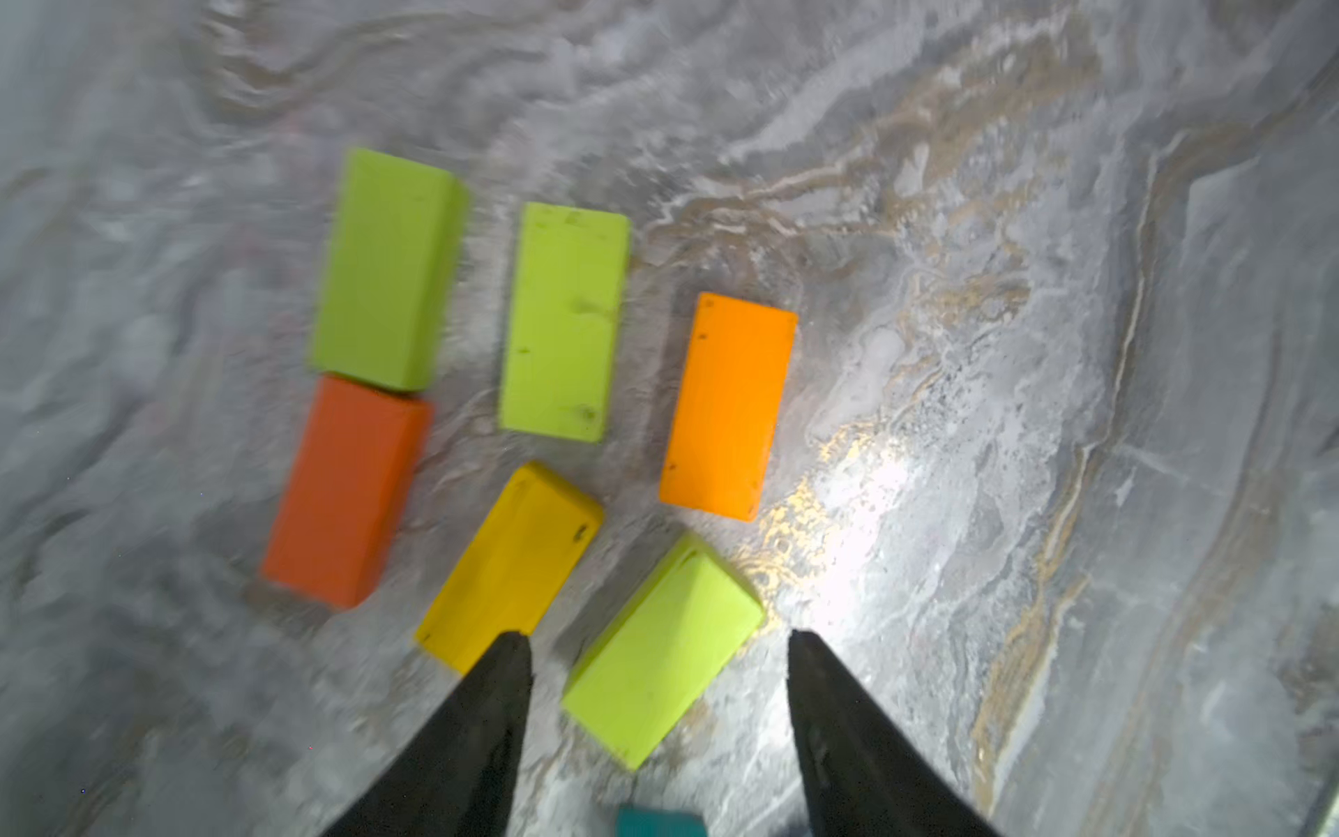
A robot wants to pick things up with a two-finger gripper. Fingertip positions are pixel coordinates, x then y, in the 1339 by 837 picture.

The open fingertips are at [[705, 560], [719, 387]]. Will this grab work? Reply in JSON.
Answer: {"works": false, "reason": "finger_hits_object"}

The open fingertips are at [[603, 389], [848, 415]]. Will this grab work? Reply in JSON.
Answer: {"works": false, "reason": "blocked"}

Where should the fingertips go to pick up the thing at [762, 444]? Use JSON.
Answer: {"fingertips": [[641, 387], [805, 424]]}

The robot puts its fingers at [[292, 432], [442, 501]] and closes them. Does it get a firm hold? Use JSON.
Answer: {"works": true}

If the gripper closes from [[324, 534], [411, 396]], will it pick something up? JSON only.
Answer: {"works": false, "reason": "too_narrow"}

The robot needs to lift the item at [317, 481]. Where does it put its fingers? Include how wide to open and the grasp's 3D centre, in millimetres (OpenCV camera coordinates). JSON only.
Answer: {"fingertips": [[297, 358], [469, 413]], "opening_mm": 55, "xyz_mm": [-84, -3, 142]}

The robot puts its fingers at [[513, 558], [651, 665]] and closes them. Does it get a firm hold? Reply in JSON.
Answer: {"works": false, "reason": "finger_hits_object"}

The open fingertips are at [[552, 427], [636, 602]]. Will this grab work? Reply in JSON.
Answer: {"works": false, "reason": "finger_hits_object"}

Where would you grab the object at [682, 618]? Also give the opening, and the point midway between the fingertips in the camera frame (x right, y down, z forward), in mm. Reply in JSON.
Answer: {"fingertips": [[597, 580], [727, 695]], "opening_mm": 53, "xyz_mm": [1, 71, 146]}

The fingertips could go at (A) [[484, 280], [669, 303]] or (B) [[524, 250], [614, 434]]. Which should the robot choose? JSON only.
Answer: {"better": "A", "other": "finger_hits_object"}

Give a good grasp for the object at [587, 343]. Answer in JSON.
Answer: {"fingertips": [[487, 314], [658, 339]]}

